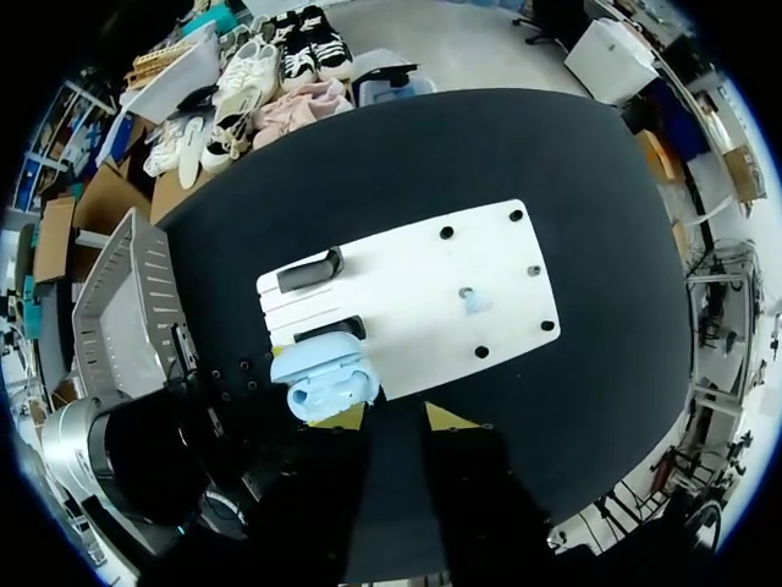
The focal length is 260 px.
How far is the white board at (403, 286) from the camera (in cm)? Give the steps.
Actual size ≈ 15.7 cm
Edges: (387, 232), (434, 385)
Size in pixels = √((434 − 387)² + (385 − 232)²) = 160 px
Distance = focal length × actual size ÷ size in pixels = 260 × 15.7 ÷ 160 = 25.5 cm
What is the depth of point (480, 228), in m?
0.242
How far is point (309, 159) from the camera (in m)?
0.250
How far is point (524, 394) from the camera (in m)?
0.254
